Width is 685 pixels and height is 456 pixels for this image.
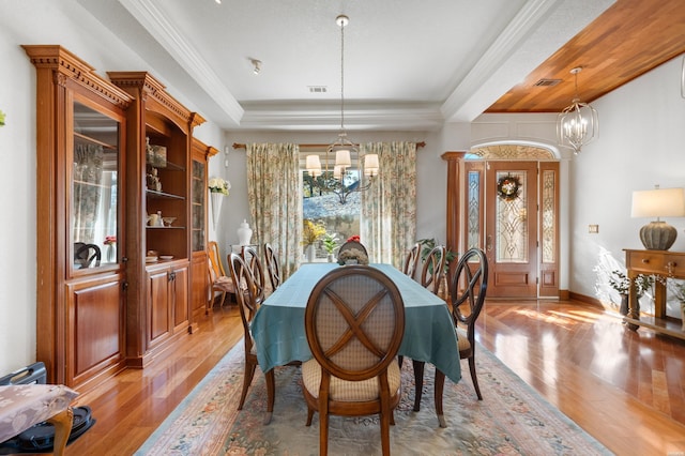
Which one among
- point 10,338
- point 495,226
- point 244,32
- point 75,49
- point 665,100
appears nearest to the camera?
point 10,338

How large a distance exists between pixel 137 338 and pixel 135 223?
38.5 inches

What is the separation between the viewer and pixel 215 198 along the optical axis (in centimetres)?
527

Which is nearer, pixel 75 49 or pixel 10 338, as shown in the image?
pixel 10 338

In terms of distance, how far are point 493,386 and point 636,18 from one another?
3.48m

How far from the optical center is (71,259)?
2.32 m

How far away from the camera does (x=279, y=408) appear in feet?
7.40

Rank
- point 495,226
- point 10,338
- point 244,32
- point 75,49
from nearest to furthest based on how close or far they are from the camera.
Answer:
point 10,338 → point 75,49 → point 244,32 → point 495,226

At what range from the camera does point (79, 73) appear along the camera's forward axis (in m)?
2.31

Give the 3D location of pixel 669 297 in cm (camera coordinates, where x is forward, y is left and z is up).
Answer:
(401, -381, -81)

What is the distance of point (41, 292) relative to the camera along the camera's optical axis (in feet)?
7.16

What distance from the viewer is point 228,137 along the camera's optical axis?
5.77 metres

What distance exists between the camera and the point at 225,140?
226 inches

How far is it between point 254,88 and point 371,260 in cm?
313

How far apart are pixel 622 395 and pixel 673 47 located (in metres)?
3.66

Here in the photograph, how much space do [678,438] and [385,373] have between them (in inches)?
71.1

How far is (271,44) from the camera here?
11.7 ft

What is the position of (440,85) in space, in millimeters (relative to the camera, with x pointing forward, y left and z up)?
(4590, -1307, 1906)

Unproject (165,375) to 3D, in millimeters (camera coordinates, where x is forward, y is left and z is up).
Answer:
(2791, 1437, -1194)

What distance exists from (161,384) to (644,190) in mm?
5701

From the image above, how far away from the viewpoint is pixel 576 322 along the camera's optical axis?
4348mm

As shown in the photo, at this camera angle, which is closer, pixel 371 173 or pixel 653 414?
pixel 653 414
